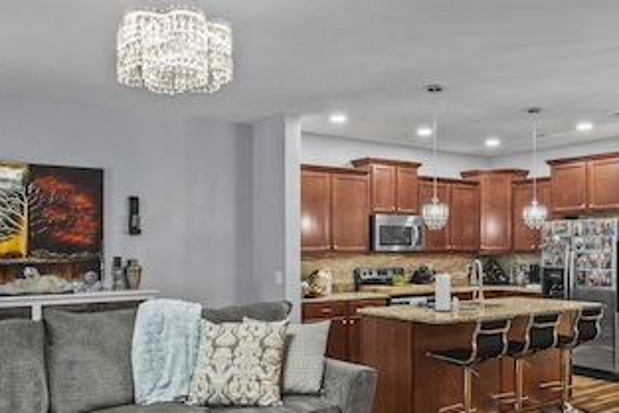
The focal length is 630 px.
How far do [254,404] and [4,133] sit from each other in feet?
11.5

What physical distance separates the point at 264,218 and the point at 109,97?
188 centimetres

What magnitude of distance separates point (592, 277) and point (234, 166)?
13.0 ft

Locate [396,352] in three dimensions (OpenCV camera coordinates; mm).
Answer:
(671, 1129, 4782)

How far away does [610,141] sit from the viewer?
748 cm

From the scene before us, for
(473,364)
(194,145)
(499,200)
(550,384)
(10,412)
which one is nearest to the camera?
(10,412)

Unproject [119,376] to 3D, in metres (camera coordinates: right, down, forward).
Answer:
(-1.06, 0.95, 3.49)

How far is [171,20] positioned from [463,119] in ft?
14.3

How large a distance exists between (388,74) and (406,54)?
1.61 feet

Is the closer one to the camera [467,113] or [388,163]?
[467,113]

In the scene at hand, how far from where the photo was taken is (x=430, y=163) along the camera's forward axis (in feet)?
27.8

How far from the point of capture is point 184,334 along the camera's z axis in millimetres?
3652

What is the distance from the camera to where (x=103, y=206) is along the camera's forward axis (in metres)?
5.86

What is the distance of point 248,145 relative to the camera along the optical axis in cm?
674

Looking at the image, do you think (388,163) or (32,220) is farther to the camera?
(388,163)

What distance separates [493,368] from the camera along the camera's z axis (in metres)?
5.05

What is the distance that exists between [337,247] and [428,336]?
8.07ft

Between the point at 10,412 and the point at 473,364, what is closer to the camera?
the point at 10,412

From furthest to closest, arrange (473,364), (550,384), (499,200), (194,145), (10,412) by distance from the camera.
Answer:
(499,200)
(194,145)
(550,384)
(473,364)
(10,412)

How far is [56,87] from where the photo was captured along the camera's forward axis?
17.3 feet

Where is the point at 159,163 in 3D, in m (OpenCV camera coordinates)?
(-1.47, -0.42, 6.21)

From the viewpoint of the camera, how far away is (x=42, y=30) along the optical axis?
3.88 metres

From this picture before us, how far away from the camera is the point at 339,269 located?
7.48m
